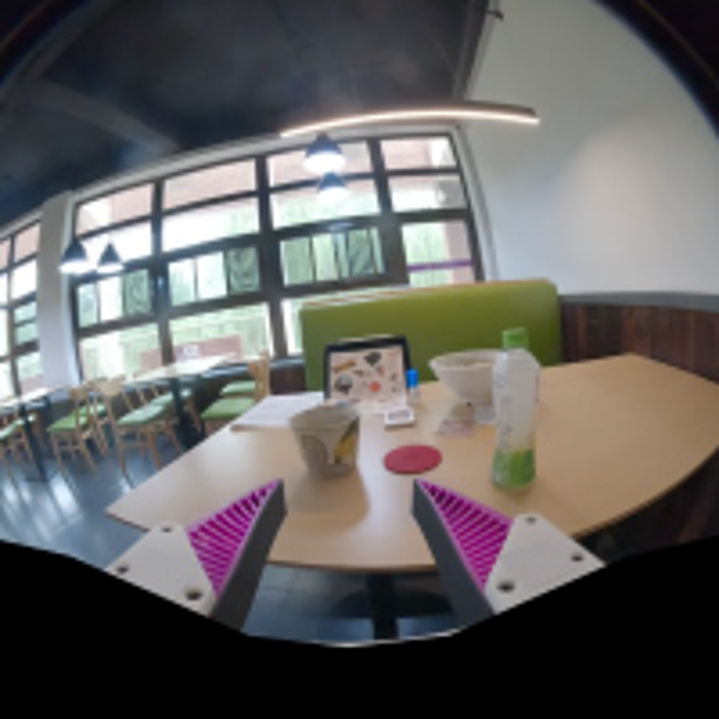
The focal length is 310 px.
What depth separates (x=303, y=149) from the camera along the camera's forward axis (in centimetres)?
289.9

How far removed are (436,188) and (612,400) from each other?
3194mm

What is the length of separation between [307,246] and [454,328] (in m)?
2.203

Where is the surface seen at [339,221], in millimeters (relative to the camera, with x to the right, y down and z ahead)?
(-197, -1441, 3055)

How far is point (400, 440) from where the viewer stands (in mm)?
537

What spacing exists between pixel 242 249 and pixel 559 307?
2960mm

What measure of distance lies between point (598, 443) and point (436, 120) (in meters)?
3.557

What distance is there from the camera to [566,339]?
4.301 feet

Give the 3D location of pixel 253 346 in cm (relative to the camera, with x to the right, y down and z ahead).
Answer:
(-112.8, -13.7, 322.6)

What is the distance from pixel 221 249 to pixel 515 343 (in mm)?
3381

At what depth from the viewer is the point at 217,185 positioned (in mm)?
2893

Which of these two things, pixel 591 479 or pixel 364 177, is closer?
pixel 591 479

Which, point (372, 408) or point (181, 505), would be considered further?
point (372, 408)

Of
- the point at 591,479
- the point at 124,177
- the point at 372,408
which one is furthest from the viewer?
the point at 124,177

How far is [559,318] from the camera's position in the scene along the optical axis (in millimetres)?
1326

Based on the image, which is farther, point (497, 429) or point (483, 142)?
point (483, 142)

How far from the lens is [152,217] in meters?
2.773

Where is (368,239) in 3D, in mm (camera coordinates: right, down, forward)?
(99, -1247, 3098)

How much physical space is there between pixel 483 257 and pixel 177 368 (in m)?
3.144

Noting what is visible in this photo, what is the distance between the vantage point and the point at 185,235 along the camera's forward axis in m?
2.952

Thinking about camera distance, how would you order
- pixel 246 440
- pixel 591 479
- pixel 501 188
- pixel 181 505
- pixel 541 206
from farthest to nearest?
pixel 501 188, pixel 541 206, pixel 246 440, pixel 181 505, pixel 591 479

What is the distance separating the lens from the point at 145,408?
224.8 cm

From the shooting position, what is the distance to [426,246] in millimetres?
3101
